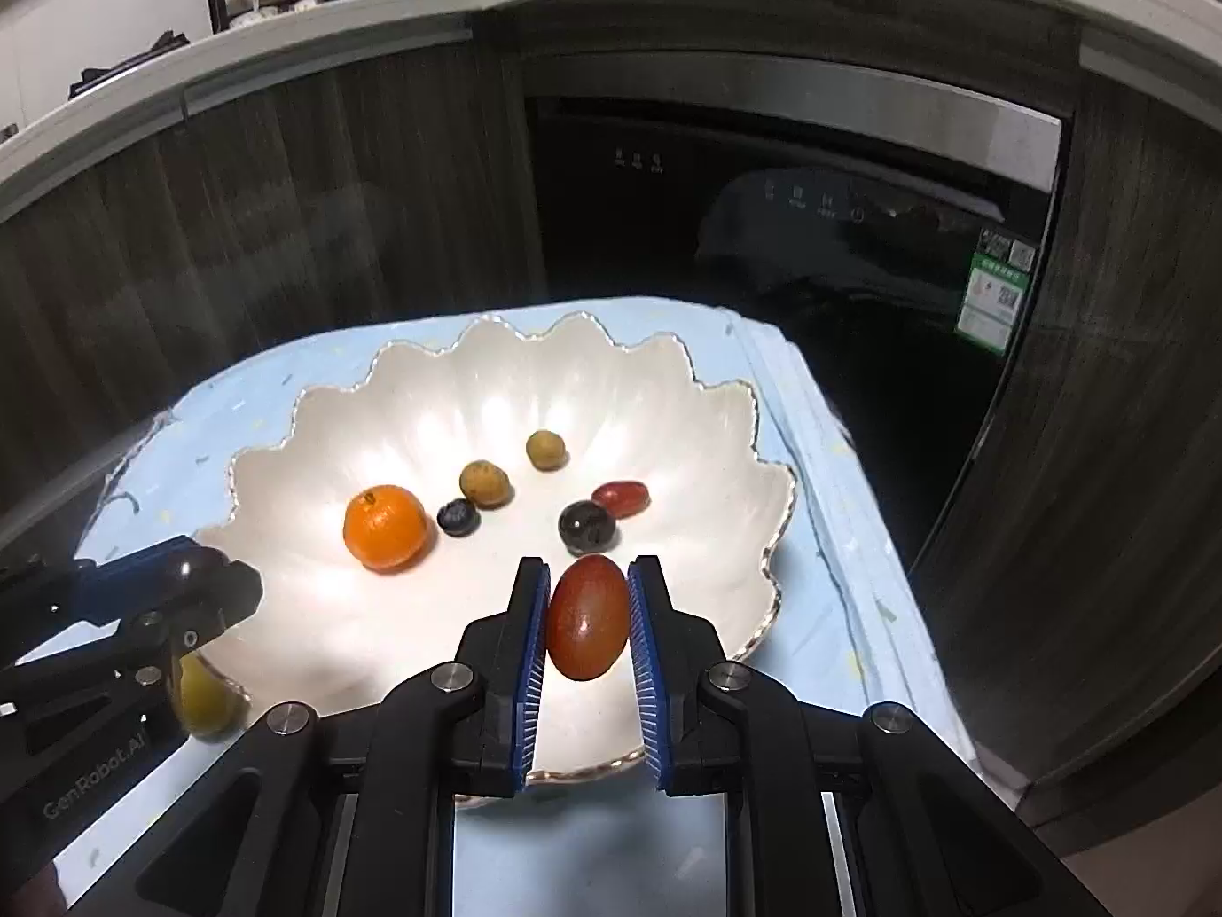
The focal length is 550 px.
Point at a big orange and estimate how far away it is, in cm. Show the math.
Location: (384, 524)
Opposite edges: (365, 489), (403, 564)
Size in the image = √((403 - 365)² + (564 - 489)²) = 84 px
Physical size ≈ 4.3 cm
Distance from the camera = focal length · physical size / size in the image = 550 · 4.3 / 84 = 28.2 cm
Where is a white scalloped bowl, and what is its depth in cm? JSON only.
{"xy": [335, 636], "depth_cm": 24.0}
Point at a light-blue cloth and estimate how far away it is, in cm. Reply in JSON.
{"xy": [596, 872], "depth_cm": 15.6}
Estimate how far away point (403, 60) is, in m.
0.523
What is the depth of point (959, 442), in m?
0.371
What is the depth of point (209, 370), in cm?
55.4
